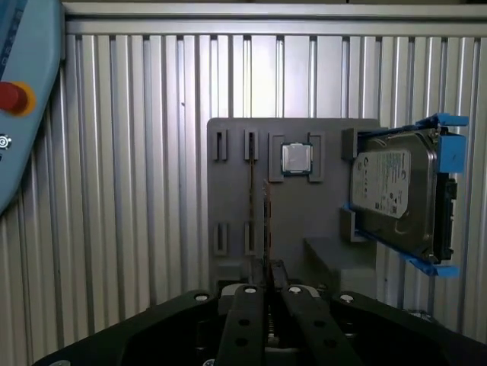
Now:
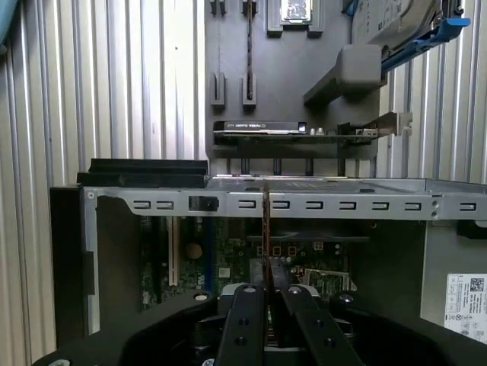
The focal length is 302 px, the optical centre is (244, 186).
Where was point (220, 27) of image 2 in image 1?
[223, 174]
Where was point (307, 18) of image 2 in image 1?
[308, 169]
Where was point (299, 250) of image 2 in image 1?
out of view
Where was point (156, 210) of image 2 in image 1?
out of view
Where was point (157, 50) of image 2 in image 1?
[162, 193]
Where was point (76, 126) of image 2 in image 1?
[84, 264]
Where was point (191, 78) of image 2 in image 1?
[195, 220]
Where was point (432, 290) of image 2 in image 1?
out of view
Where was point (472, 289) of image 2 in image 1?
out of view
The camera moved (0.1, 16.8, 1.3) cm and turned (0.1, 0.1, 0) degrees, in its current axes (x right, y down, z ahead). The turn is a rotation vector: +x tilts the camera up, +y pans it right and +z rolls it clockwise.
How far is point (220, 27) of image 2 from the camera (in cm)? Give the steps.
Match in image 1: (223, 174)
Lens distortion: small
With the camera's turn undone = (223, 174) rotated by (-0.1, -0.1, 0) degrees = (222, 175)
Shift in y = 175 - 27 = 148 px
Pixels from centre = 175 - 186 = -11 px
Depth = (focal length * move down - pixels from centre * move ahead) / shift = (302 * 16.8 - (-11) * 1.3) / 148 = (5073.6 - (-14.3)) / 148 = 5087.9 / 148 = 34.4 cm
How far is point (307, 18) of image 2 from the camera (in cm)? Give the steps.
Match in image 1: (308, 169)
Lens distortion: small
With the camera's turn undone = (308, 169) rotated by (-0.1, -0.1, 0) degrees = (307, 170)
Shift in y = 170 - 18 = 152 px
Pixels from centre = 170 - 186 = -16 px
Depth = (focal length * move down - pixels from centre * move ahead) / shift = (302 * 16.8 - (-16) * 1.3) / 152 = (5073.6 - (-20.8)) / 152 = 5094.4 / 152 = 33.5 cm
